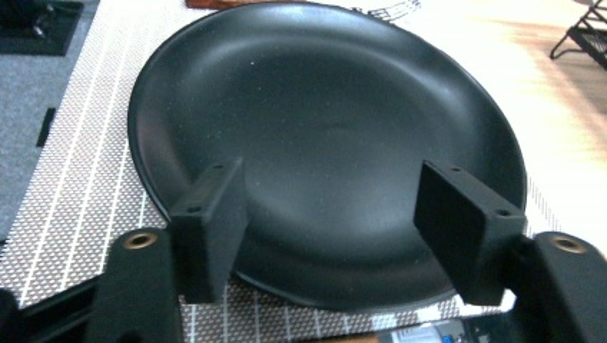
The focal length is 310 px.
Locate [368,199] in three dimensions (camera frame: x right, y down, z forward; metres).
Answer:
(0.034, 0.014, 0.163)

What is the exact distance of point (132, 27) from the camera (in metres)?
0.222

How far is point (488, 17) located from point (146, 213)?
379mm

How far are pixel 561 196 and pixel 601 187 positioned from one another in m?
0.039

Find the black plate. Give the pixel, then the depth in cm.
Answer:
(322, 135), 18.5 cm

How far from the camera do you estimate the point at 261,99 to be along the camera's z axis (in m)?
0.192

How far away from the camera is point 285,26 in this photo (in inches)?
8.76

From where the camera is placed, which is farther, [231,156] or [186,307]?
[231,156]

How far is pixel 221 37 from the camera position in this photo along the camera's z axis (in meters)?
0.201

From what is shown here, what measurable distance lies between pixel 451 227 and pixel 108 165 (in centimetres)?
16.0

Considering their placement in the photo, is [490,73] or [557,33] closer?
[490,73]

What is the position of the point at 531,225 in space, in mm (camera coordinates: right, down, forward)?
(136, 32, 184)

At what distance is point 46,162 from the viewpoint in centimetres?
15.4

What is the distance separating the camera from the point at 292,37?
224 millimetres

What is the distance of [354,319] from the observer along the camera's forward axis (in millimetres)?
137

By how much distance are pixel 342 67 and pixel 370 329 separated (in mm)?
167

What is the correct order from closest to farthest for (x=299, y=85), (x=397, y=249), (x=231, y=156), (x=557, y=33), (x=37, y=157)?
(x=397, y=249) < (x=231, y=156) < (x=299, y=85) < (x=557, y=33) < (x=37, y=157)

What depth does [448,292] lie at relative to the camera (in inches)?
4.91
